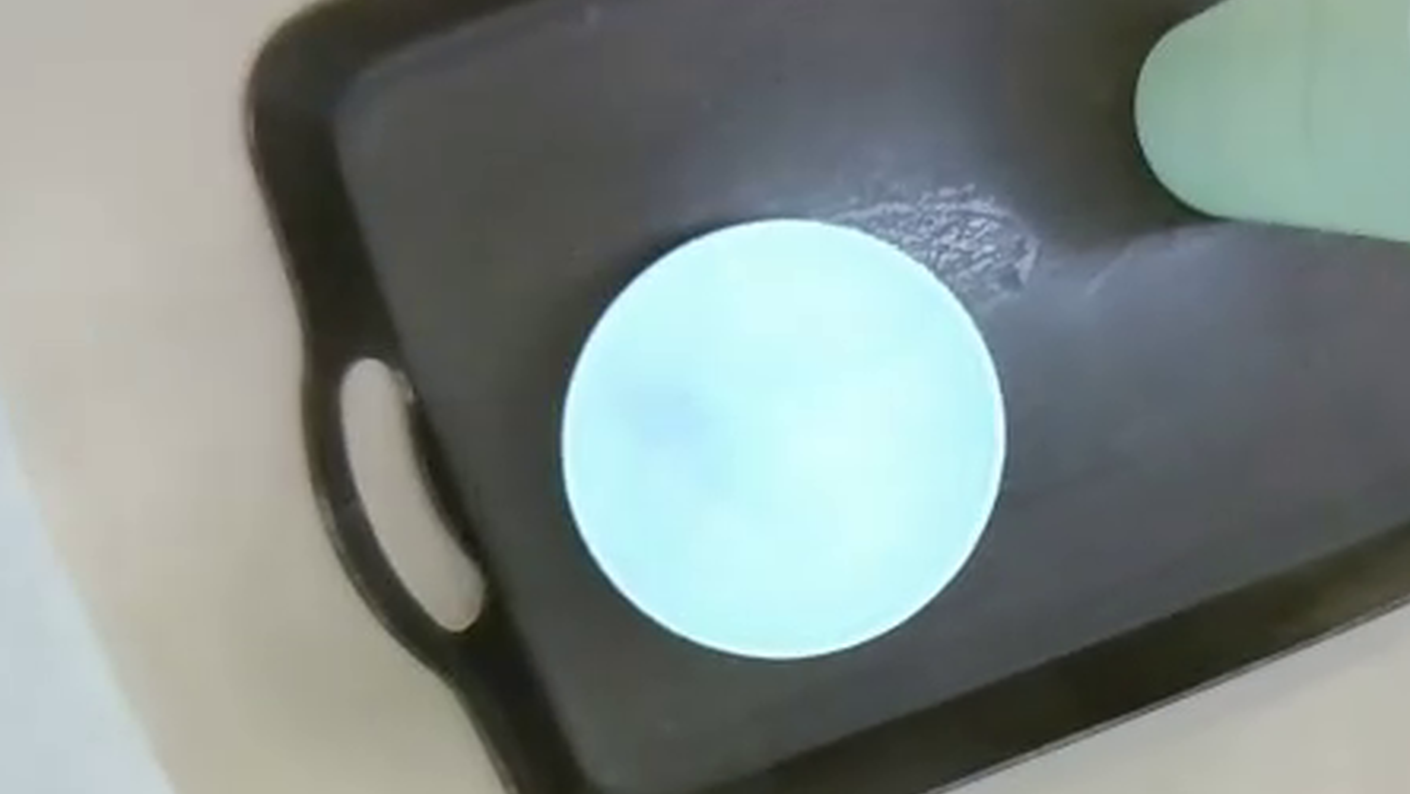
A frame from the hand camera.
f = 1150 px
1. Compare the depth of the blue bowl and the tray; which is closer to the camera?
the blue bowl
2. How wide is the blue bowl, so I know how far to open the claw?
0.115 metres
